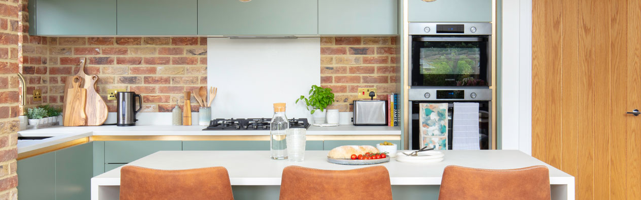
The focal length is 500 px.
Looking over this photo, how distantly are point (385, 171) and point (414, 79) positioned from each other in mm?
1687

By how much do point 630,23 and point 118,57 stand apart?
148 inches

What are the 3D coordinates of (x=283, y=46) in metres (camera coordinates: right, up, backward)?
(-0.29, 0.43, -3.97)

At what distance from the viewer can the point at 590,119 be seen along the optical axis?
3.16 meters

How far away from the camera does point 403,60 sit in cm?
328

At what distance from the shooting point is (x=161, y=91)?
13.3ft

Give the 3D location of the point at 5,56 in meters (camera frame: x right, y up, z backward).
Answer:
(-1.42, 0.20, -2.40)

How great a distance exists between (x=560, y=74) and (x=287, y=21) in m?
1.91

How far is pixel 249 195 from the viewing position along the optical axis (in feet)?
7.29

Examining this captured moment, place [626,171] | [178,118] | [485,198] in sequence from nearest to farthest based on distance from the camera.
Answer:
[485,198], [626,171], [178,118]

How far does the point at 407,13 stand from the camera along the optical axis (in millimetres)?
3260

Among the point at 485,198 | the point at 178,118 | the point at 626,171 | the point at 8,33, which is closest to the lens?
the point at 485,198

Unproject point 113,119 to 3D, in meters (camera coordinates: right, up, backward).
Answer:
(-1.61, -0.16, -4.06)

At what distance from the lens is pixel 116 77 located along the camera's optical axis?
13.4ft

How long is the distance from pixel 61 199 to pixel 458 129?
245 cm

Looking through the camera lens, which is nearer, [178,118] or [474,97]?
[474,97]

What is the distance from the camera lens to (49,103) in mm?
4050

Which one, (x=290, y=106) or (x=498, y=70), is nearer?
(x=498, y=70)

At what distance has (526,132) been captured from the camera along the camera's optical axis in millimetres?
3187

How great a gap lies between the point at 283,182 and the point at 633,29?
106 inches

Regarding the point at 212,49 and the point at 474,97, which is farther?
the point at 212,49

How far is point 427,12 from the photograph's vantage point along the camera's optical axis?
324 centimetres

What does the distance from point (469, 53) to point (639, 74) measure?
1.12 meters
